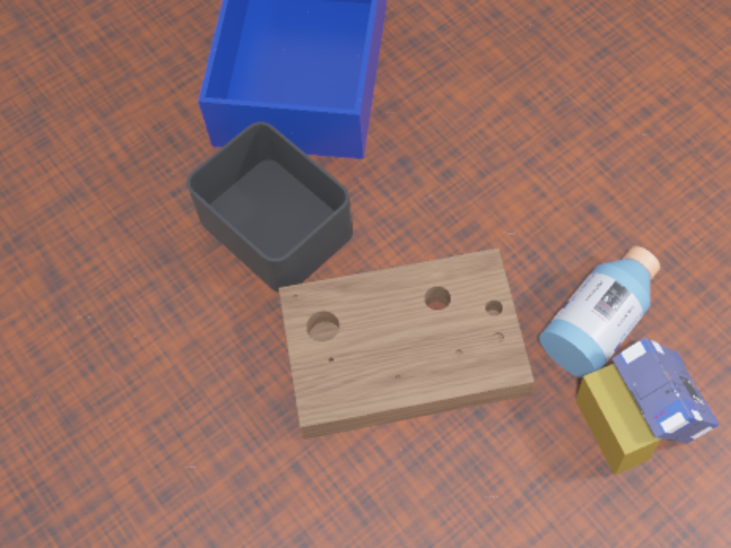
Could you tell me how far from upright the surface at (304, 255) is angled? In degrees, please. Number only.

0

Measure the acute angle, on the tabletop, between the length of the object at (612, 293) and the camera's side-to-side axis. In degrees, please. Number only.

50

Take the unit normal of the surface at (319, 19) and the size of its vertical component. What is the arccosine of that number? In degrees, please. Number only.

0

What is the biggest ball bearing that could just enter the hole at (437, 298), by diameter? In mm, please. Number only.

22

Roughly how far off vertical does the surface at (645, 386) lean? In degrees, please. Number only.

58

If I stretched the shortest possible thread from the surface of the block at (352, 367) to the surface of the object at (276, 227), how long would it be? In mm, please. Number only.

9

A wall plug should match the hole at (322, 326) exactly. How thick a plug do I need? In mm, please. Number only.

28

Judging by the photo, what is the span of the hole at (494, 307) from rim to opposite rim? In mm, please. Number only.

15

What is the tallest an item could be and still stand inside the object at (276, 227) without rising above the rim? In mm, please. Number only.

58

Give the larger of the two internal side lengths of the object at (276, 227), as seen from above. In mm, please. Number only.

115

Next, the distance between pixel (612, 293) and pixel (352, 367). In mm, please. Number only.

221

